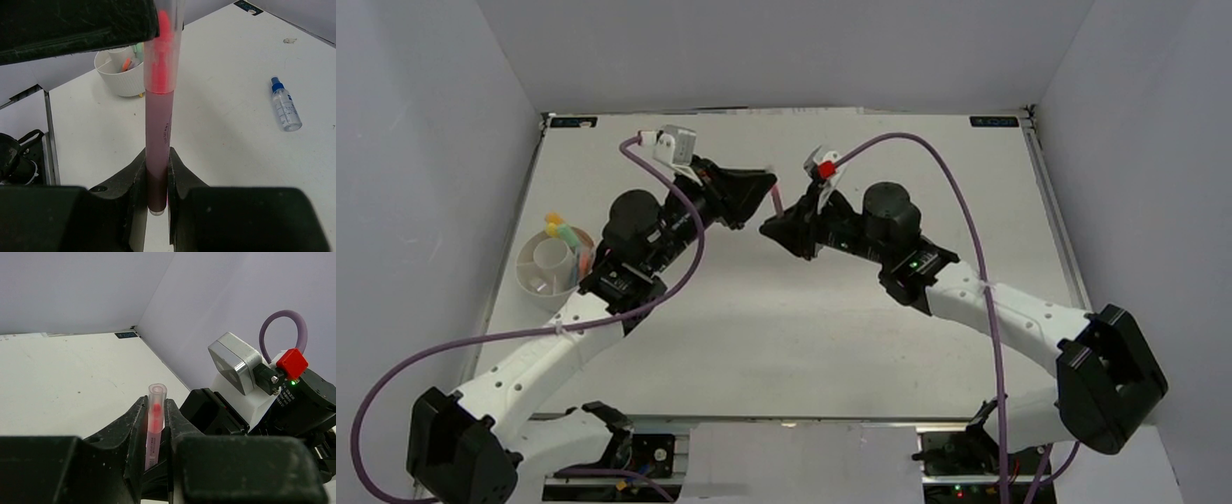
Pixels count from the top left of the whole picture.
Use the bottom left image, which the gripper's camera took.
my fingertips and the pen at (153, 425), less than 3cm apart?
Yes

